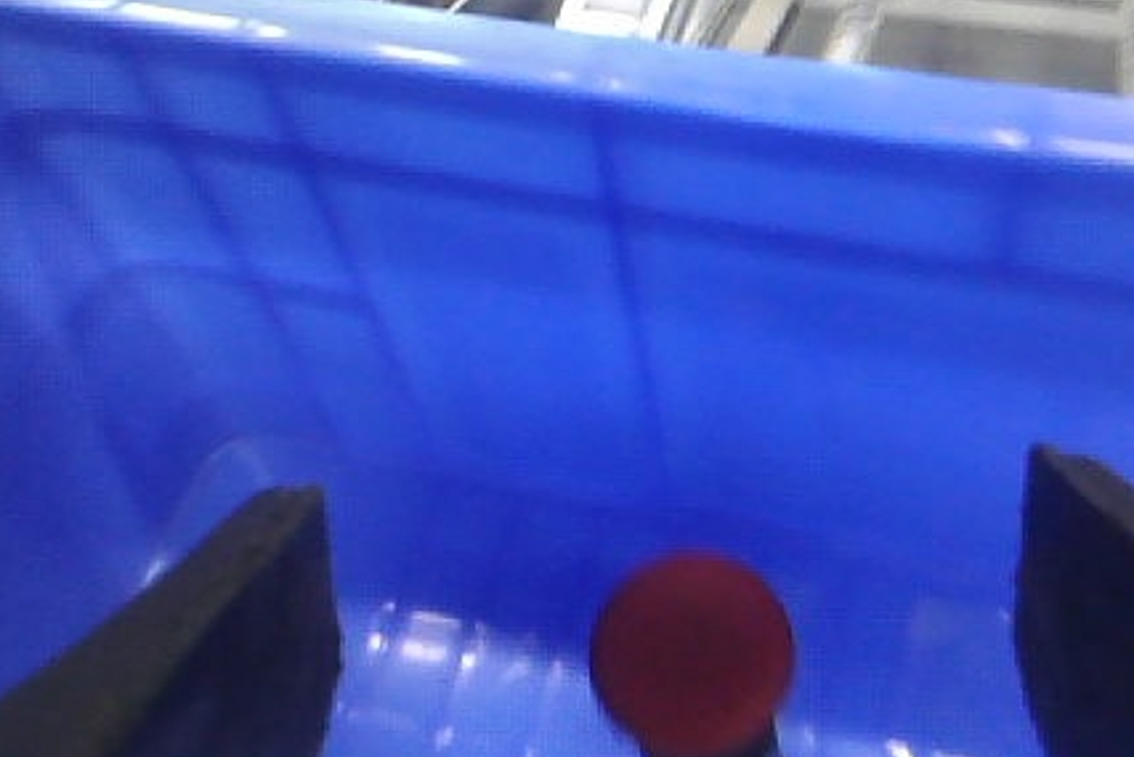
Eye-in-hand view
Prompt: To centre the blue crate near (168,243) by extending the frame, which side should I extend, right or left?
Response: left

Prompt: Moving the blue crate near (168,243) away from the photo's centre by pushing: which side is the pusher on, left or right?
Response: right

